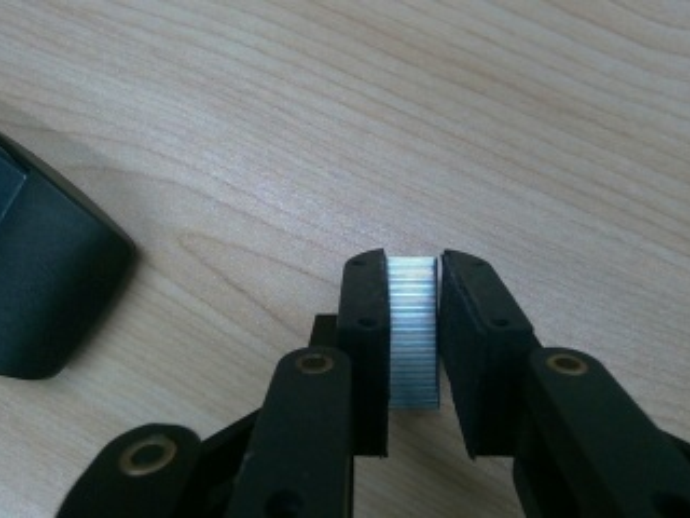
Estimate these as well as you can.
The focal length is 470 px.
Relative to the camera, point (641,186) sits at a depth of 0.12 metres.
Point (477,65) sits 0.13 metres from the camera.
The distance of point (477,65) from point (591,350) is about 0.08 metres.
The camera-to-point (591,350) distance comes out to 0.11 metres.
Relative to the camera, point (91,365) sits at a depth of 0.12 metres.
